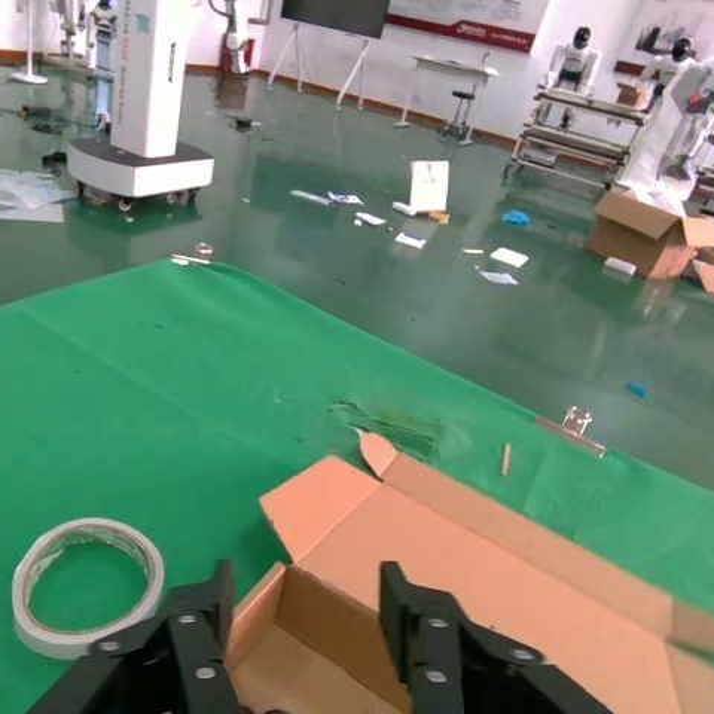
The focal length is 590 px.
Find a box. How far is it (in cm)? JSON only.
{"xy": [635, 231], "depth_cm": 361.0}
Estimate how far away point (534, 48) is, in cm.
650.6
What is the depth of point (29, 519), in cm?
40.3
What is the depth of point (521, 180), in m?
5.630
